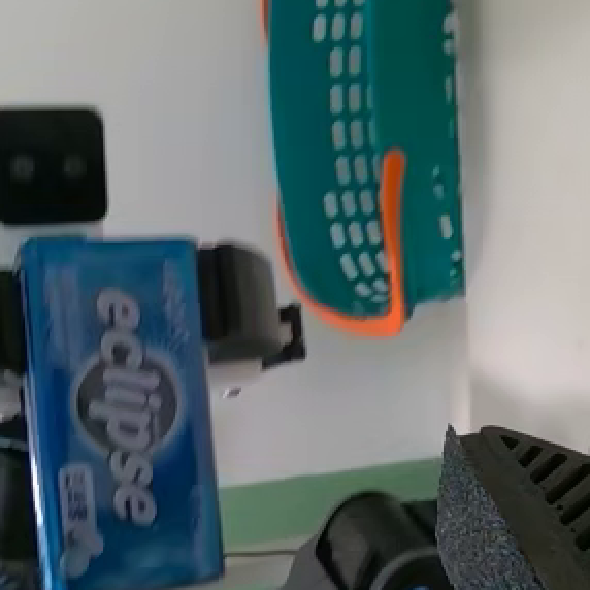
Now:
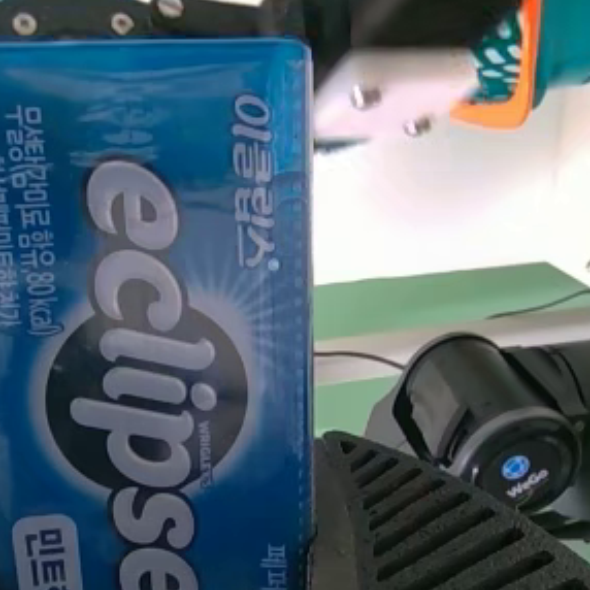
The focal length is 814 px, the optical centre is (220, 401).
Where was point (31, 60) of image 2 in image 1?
[71, 247]
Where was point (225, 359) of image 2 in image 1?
[165, 384]
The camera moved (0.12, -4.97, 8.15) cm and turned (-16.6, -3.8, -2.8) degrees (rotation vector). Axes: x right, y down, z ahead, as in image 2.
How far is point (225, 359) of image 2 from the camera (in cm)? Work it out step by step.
Same point in image 1: (165, 384)
Lens distortion: small
With the camera's turn undone = (165, 384) rotated by (16.6, 3.8, 2.8) degrees = (225, 139)
Parallax in y = 139 - 359 = -220 px
Pixels from centre = 139 - 401 = -262 px
Depth = (focal length * move down - pixels from centre * move ahead) / parallax = (814 * (-4.97) - (-262) * 8.15) / (-220) = (-4045.58 - (-2135.3)) / (-220) = -1910.28 / (-220) = 8.7 cm
